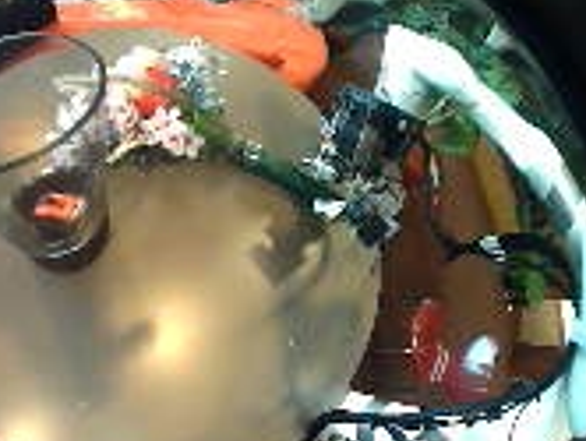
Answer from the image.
Question: Q: distance between point (153,312) and point (361,276) (cm)? No need to be exact.
Answer: 44

Question: Point (390,336) from point (393,389), distance (cm)? No need to be exact.
Answer: 40

Question: How far does point (393,389) lie from the point of view of this shot (cm)? No need to be exact.
Answer: 182

Question: Estimate depth: point (330,252). In cm, please. No need to be exact.
Answer: 55

